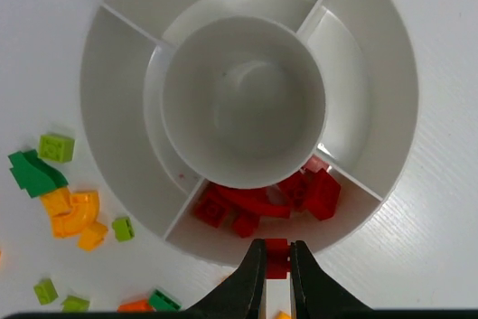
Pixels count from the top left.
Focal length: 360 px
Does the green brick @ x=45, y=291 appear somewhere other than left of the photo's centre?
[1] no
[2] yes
1
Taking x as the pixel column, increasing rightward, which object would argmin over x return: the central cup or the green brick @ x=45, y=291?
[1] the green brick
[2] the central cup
1
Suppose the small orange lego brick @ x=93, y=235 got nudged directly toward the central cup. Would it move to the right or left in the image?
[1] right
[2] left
1
